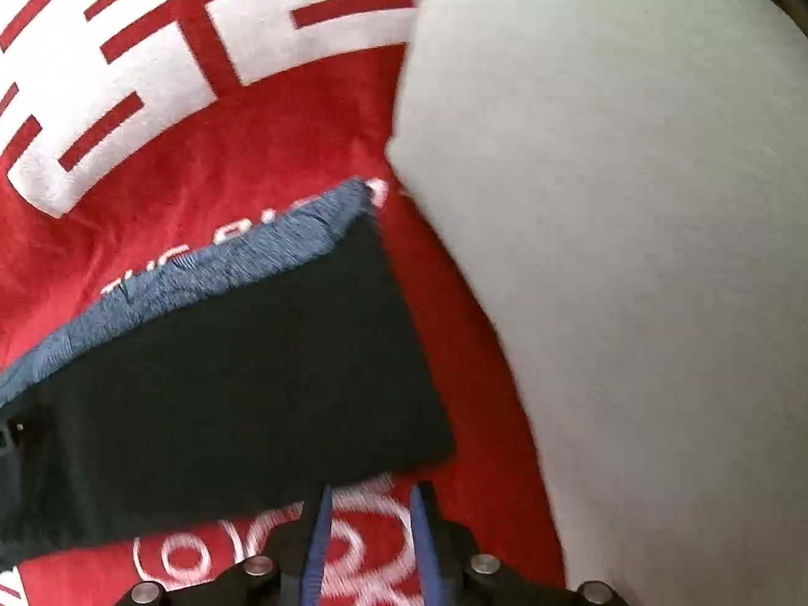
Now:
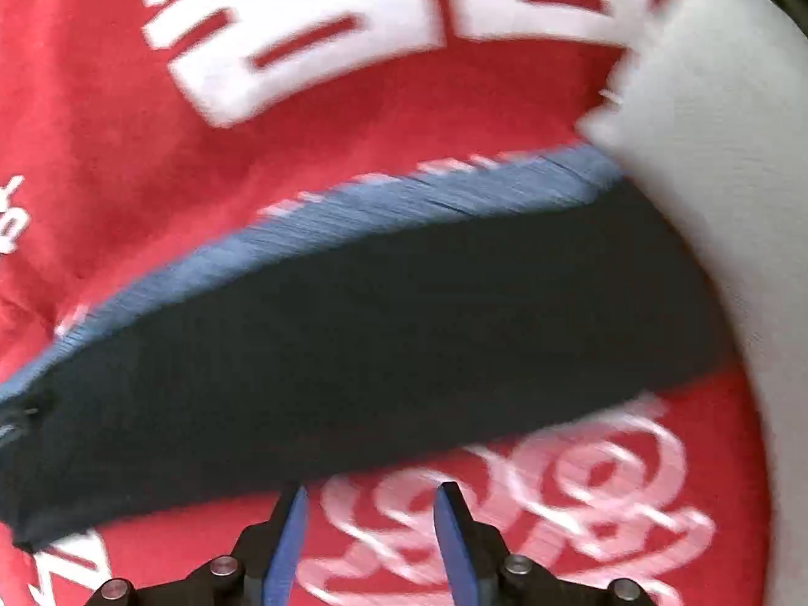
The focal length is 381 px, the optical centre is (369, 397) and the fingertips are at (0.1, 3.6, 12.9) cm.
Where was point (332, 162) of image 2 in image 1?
[149, 235]
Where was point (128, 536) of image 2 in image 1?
[39, 575]
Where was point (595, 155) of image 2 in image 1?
[350, 197]
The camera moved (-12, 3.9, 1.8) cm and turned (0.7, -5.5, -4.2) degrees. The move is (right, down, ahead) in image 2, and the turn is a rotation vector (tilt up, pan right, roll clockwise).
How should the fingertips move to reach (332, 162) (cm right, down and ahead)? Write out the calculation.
Same point in image 1: (149, 235)
Lens distortion: too large to triangulate
Depth by eye ≈ 25.4 cm
Right of the camera ≈ -2.9 cm
Down from the camera ≈ -18.3 cm
From the fingertips = (right, down, depth) - fingertips = (-2.9, -18.3, 25.4) - (0.1, 3.6, 12.9) = (-3.0, -21.9, 12.5) cm
Between the fingers? no
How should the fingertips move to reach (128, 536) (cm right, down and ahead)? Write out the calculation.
Same point in image 1: (39, 575)
Lens distortion: too large to triangulate
Depth by eye ≈ 21.9 cm
Right of the camera ≈ -17.3 cm
Down from the camera ≈ 10.0 cm
From the fingertips = (right, down, depth) - fingertips = (-17.3, 10.0, 21.9) - (0.1, 3.6, 12.9) = (-17.4, 6.4, 9.0) cm
Between the fingers? no
